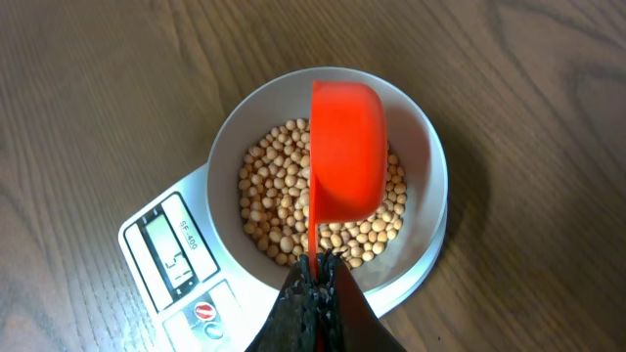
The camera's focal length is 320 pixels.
(1) If things can only be pushed leftward in the camera's view, which of the scoop @ 348,125 or the display @ 177,267 should be pushed to widen the gap between them?
Solution: The display
(2) Suppose a sheet of paper hides the photo's right half. Would most of the white scale @ 207,301 be hidden?
Solution: No
